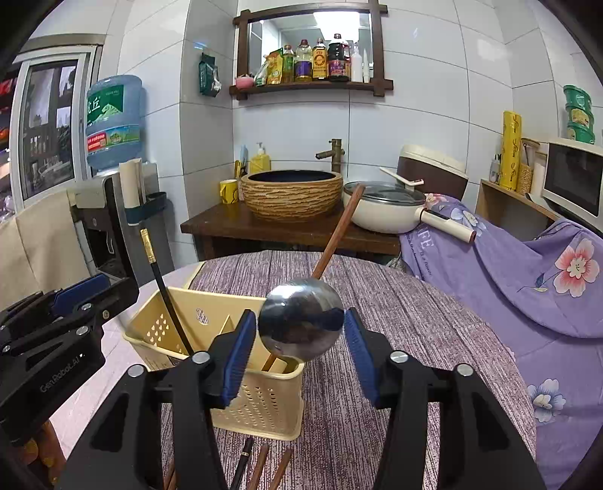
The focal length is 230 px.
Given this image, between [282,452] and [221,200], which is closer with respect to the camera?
[282,452]

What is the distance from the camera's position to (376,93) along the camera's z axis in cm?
79.5

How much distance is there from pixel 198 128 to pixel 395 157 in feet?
2.883

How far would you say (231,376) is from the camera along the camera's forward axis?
0.072 meters

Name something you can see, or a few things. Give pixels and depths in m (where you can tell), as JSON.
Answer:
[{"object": "purple flowered cloth", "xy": [528, 271]}, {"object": "shiny metal spoon", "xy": [302, 324], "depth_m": 0.113}, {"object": "black chopstick", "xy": [166, 294], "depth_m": 0.184}, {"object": "cream utensil basket", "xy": [260, 400], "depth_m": 0.140}, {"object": "brown chopstick", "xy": [335, 234], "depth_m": 0.167}]

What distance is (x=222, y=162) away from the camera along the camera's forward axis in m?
1.022

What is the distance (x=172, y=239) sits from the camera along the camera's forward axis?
943mm

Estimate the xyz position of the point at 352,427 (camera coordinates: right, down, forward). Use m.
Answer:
(0.058, 0.196, 0.204)

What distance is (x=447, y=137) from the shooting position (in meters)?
0.822

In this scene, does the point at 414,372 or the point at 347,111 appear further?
the point at 347,111

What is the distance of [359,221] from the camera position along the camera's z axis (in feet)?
2.298

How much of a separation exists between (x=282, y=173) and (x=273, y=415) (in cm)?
96.0

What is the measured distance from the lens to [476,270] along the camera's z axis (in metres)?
0.508

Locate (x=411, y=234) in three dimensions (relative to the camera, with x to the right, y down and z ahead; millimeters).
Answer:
(346, -63, 670)

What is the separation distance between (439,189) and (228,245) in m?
0.864

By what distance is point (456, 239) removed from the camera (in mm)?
555

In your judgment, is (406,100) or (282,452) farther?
(406,100)

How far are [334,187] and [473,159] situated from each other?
766mm
